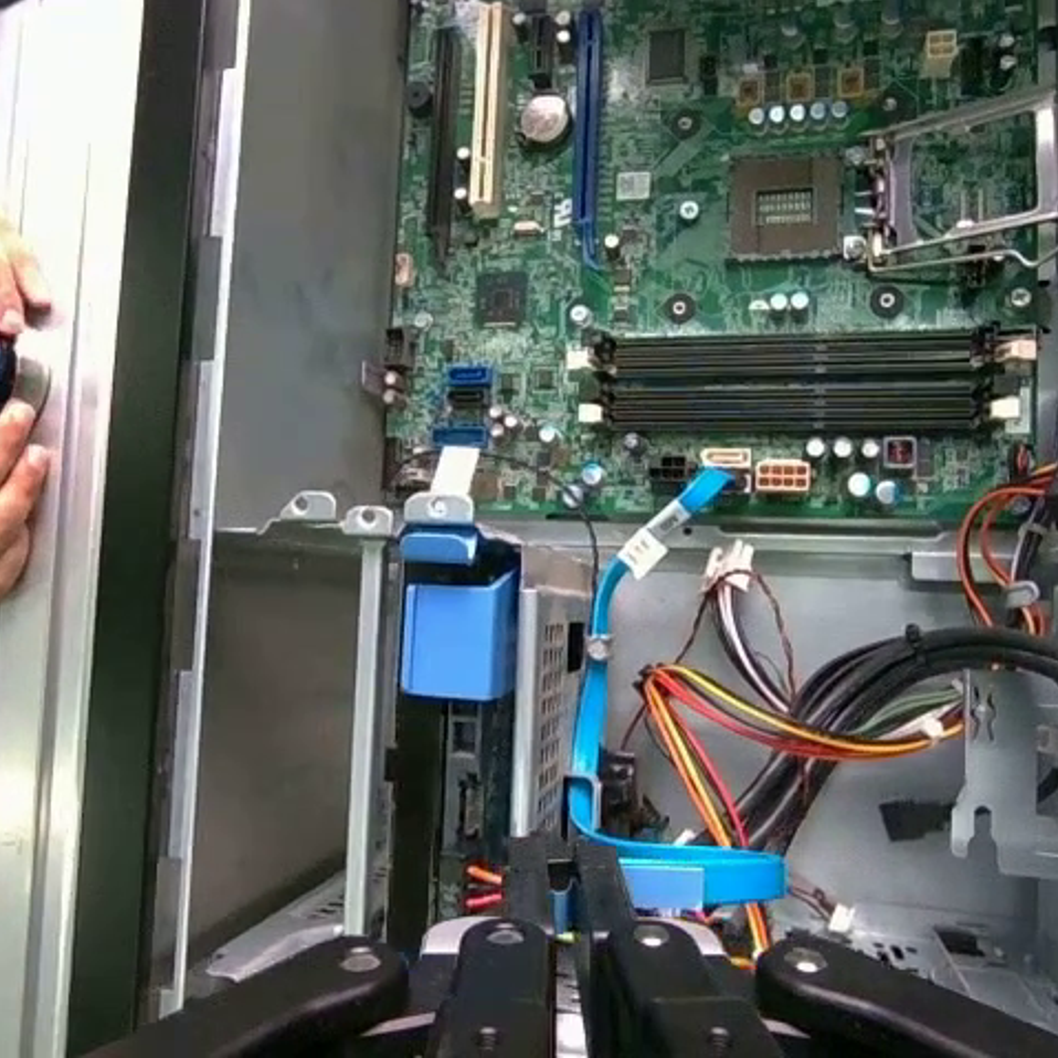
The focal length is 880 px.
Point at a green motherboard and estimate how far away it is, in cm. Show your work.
Location: (639, 290)
Opposite edges: (399, 255), (1020, 260)
Apparent size = sqrt((1020 - 399)**2 + (260 - 255)**2) = 621 px
Actual size ~ 23.4 cm
Depth = focal length * actual size / apparent size = 880 * 23.4 / 621 = 33.2 cm
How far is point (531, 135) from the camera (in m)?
0.352
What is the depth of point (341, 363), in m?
0.332
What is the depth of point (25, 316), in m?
0.440
